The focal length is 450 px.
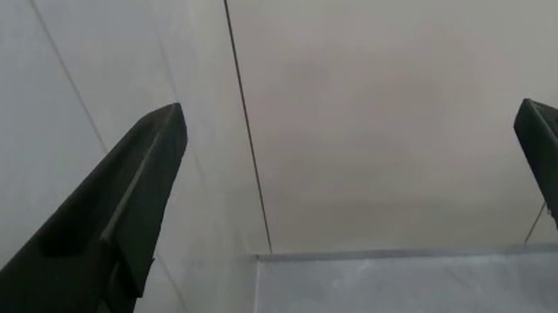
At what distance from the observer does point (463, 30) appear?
418 millimetres

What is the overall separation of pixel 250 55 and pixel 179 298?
23.8 centimetres

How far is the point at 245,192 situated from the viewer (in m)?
0.627

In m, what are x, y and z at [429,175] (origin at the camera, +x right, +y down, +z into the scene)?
(0.199, 0.025, 0.574)

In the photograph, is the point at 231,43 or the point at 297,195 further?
the point at 297,195

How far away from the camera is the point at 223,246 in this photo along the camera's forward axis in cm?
52.7

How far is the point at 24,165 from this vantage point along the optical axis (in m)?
0.176

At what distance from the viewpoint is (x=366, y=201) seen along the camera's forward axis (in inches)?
24.53

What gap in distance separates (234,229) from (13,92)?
438 millimetres

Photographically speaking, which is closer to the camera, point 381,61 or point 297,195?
point 381,61

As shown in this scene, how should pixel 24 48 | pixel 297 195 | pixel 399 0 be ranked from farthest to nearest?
1. pixel 297 195
2. pixel 399 0
3. pixel 24 48

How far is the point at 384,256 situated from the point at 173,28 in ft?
1.766

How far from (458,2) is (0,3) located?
0.363 metres

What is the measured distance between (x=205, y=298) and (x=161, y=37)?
0.829ft

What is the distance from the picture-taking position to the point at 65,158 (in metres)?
0.204

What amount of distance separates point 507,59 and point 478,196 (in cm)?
23.3

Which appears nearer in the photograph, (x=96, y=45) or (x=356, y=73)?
(x=96, y=45)

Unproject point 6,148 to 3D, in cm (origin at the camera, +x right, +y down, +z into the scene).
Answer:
(-9.6, -0.3, 16.7)

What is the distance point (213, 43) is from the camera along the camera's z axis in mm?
448

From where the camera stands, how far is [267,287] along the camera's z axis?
0.738 metres

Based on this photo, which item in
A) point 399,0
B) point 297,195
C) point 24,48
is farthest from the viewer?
point 297,195

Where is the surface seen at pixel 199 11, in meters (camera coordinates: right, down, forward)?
(-0.073, -0.136, 0.423)

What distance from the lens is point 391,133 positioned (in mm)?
528
